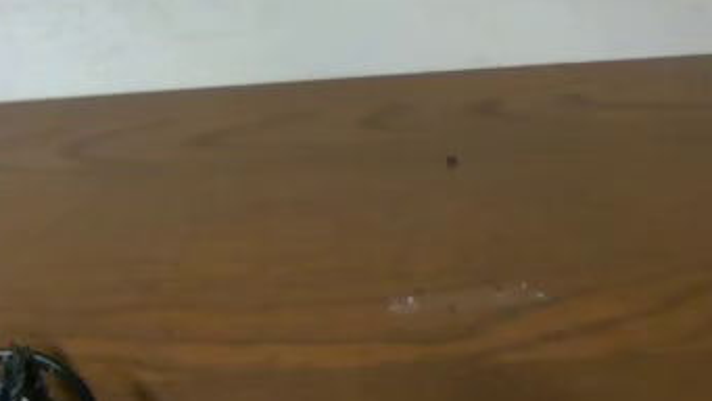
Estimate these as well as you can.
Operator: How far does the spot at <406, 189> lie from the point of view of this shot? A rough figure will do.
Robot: I'd estimate 45cm.
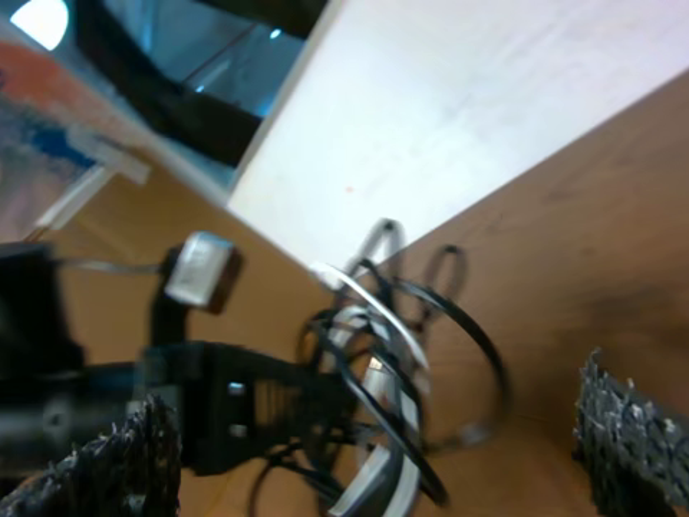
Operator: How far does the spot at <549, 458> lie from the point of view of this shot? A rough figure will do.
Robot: I'd estimate 33cm.
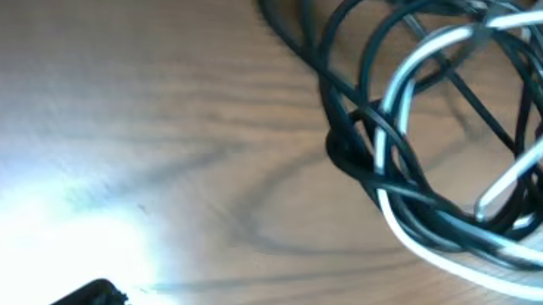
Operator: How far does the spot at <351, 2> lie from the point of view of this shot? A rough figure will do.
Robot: I'd estimate 25cm.
